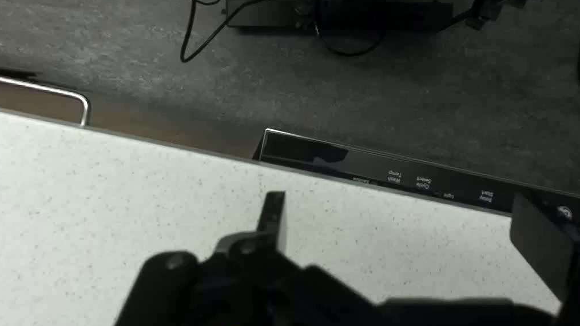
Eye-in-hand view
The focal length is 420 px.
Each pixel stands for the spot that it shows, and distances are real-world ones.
> How far off is the spot at pixel <528, 254> from the spot at pixel <352, 137>?
approximately 42.0 inches
> Is the spot at pixel <352, 137> nearer to the point the photo was taken from than the spot at pixel <134, 223>?
no
> From where the camera sits, does the spot at pixel <528, 254> lie nearer than the spot at pixel <508, 75>?
yes
> How far is the spot at pixel <361, 46> from where the picture was taken?
approximately 45.6 inches
